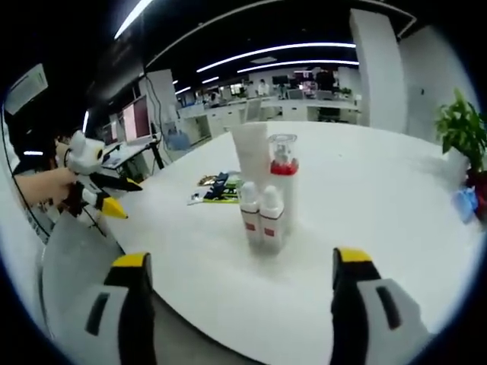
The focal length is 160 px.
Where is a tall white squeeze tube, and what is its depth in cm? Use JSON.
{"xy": [249, 136], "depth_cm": 22.2}
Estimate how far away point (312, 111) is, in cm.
225.7
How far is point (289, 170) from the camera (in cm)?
20.7
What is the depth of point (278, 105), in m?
2.29
